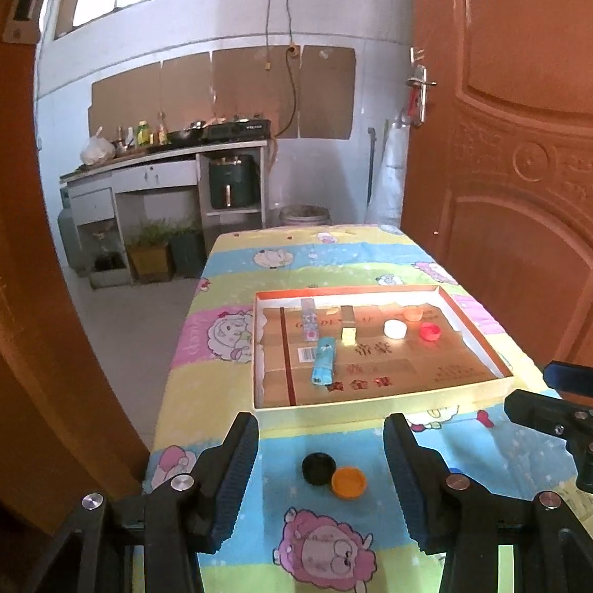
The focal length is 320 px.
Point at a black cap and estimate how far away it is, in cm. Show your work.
Pixel: (318, 467)
Opposite edges: (302, 461), (332, 475)
Apparent size = √((332 - 302)² + (475 - 461)²) = 33 px
Real size ≈ 2.9 cm
Depth = focal length · real size / apparent size = 320 · 2.9 / 33 = 28.1 cm
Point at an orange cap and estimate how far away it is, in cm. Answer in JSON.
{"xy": [347, 481], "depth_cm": 25.6}
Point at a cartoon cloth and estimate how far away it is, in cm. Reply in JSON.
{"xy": [316, 572], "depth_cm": 19.8}
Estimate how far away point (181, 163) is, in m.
1.29
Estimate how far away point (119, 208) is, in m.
1.39
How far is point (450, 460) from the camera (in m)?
0.28
